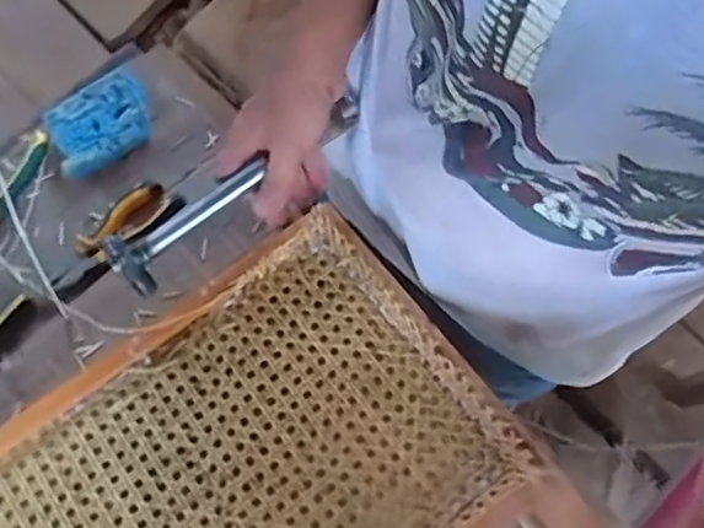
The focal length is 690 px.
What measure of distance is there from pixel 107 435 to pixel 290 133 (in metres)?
0.286

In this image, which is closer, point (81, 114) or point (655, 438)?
point (81, 114)

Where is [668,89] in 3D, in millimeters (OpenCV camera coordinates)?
(115, -64, 251)

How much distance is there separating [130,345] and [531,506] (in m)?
0.345

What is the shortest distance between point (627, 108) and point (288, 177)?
331 millimetres

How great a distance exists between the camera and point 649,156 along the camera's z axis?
28.4 centimetres

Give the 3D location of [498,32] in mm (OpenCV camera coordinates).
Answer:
(60, -96, 286)

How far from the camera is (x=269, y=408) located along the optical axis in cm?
56.8

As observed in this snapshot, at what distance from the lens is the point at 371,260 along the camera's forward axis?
60.4cm

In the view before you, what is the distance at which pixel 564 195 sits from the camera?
0.346 metres

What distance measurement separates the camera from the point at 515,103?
325 millimetres

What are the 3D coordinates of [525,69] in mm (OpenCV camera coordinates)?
(75, -84, 298)

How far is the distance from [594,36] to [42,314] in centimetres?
60.9

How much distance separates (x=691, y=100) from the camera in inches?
9.81

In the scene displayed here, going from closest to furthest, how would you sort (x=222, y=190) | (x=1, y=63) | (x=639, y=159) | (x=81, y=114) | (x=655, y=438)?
(x=639, y=159), (x=222, y=190), (x=81, y=114), (x=655, y=438), (x=1, y=63)

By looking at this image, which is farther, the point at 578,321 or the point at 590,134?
the point at 578,321

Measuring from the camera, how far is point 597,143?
0.296 meters

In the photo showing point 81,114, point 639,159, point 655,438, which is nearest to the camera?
point 639,159

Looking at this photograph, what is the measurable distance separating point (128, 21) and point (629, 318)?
1542mm

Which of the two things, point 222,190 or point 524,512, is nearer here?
point 524,512

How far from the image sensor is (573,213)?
0.347 m

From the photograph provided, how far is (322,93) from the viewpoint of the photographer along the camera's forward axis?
0.530 m

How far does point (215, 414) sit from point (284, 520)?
0.331 feet
